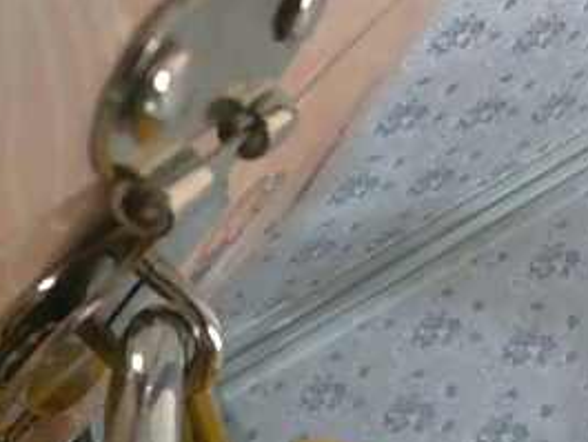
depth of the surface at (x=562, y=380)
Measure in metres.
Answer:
0.765 metres
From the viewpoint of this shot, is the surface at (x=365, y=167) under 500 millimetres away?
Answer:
nope
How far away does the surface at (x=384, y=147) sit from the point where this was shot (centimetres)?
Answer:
70.3 centimetres
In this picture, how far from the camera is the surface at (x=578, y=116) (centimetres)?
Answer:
79.7 centimetres
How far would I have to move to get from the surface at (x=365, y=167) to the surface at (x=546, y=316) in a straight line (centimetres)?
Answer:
22.2 centimetres
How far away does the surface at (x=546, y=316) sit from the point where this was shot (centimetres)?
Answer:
79.3 centimetres
